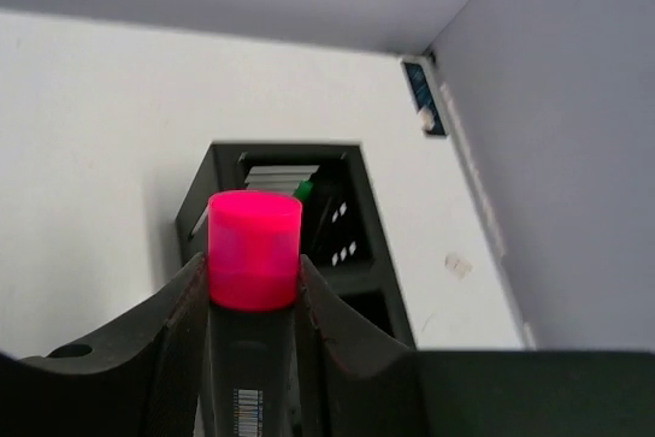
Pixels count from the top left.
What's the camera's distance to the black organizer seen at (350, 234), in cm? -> 31.1 centimeters
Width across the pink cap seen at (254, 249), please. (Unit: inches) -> 1.0 inches
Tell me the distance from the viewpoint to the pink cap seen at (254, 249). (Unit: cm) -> 12.6 centimeters
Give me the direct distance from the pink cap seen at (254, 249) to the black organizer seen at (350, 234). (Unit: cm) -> 19.3 centimeters
